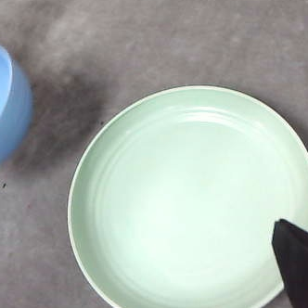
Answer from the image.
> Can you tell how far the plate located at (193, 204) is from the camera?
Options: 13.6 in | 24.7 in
13.6 in
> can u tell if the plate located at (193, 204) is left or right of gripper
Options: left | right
right
